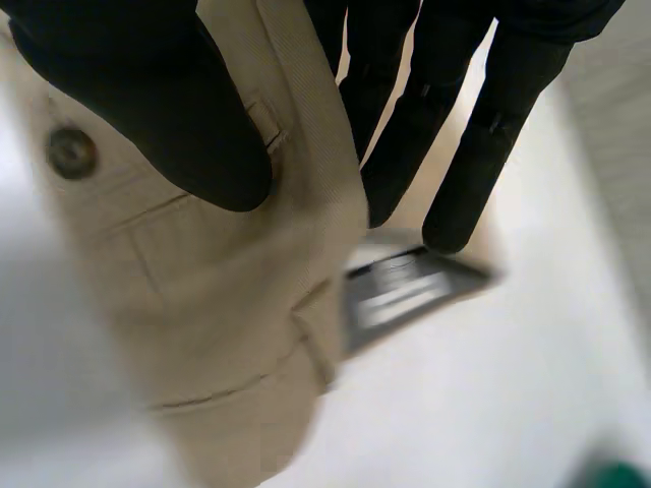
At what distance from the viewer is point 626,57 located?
550 mm

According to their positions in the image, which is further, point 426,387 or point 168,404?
point 426,387

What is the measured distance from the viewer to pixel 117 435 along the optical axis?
0.519 ft

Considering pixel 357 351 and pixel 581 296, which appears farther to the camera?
pixel 581 296

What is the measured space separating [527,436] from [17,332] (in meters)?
0.35

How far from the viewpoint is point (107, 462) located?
0.15 meters

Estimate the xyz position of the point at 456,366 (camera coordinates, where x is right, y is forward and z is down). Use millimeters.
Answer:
(96, 285, 90)

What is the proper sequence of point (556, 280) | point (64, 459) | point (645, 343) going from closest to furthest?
point (64, 459)
point (556, 280)
point (645, 343)

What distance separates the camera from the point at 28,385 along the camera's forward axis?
14.6cm

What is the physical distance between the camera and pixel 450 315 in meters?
0.29

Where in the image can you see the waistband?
[305, 154]

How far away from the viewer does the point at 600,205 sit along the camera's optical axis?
58.5 centimetres

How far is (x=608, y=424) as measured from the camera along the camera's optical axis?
16.20 inches

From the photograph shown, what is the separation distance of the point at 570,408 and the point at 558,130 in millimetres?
400

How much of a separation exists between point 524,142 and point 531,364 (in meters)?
0.28

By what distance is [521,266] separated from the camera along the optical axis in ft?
1.24

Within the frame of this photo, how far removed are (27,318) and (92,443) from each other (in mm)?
54

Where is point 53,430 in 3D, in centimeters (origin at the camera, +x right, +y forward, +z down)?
(-10.0, 14.8, 7.1)
